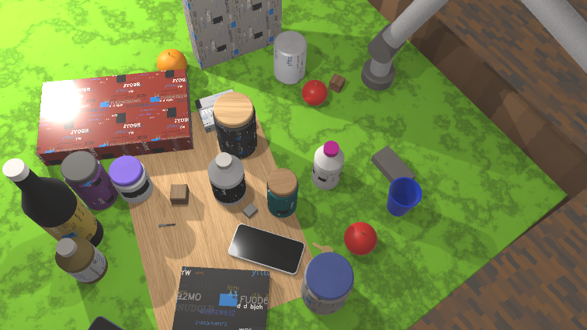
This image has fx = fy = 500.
The distance from the camera to the jar located at x=282, y=192 is 927mm.
The range offset of the spot at pixel x=398, y=195 beyond the bottle located at x=81, y=259 is 176mm.
Measured from the camera, the block located at x=336, y=83 is 1156mm away.
